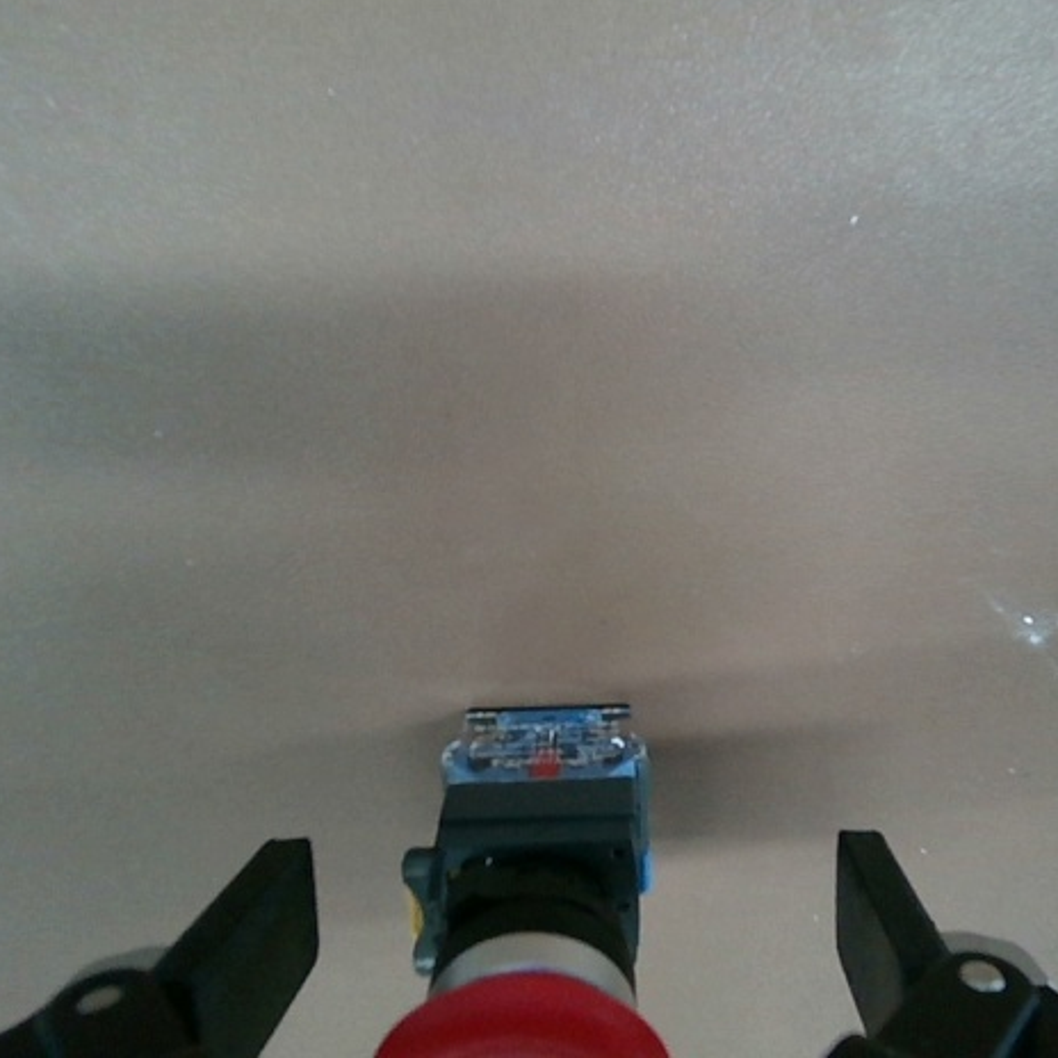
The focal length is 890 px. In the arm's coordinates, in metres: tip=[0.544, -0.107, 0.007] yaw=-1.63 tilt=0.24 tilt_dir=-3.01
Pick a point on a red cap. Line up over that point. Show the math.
Red cap: pixel (534, 1013)
Where the gripper would land: (581, 797)
Offset right in the image ~ -0.004 m
Offset up in the image ~ 0.022 m (measured parallel to the ground, though from here the point appears below the landing spot)
Image right, in the arm's axes = (cos(yaw), sin(yaw)) = (cos(-1.63), sin(-1.63)) = (-0.059, -0.998)
Image up, in the arm's axes = (-sin(yaw), cos(yaw)) = (0.998, -0.059)
Move = offset right * image right + offset up * image up = -0.004 * (-0.059, -0.998) + 0.022 * (0.998, -0.059) = (0.022, 0.003) m
Goal = tip + move = (0.544, -0.107) + (0.022, 0.003) = (0.566, -0.104) m
Distance to move = sqrt(0.022**2 + 0.003**2) = 0.022 m
Lined up to begin with (within 0.02 m)? 0.022 >= 0.02, so no
